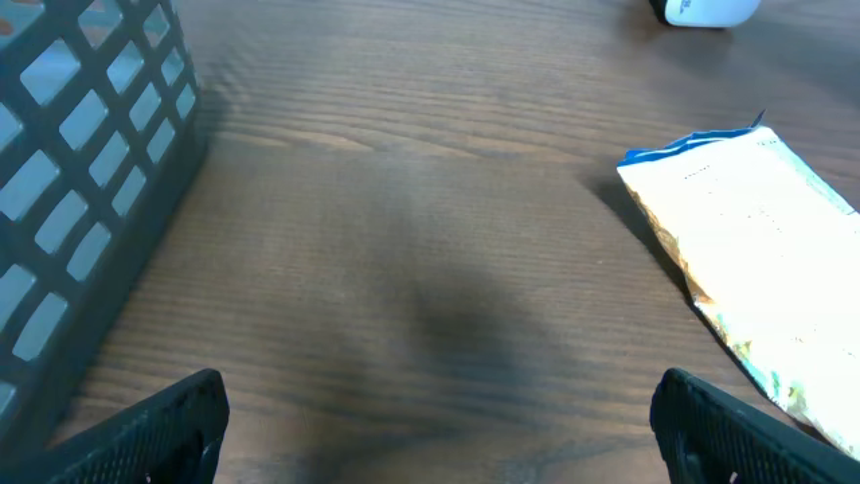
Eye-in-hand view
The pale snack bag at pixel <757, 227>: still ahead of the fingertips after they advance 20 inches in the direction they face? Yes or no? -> No.
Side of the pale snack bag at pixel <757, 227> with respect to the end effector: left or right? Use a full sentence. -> From the hand's current position, the pale snack bag at pixel <757, 227> is to the right.
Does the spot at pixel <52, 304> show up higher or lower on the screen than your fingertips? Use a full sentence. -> The spot at pixel <52, 304> is higher in the image.
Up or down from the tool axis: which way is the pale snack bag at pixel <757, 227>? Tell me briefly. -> You'd move down.
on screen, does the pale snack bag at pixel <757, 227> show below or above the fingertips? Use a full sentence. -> In the image, the pale snack bag at pixel <757, 227> is above the fingertips.
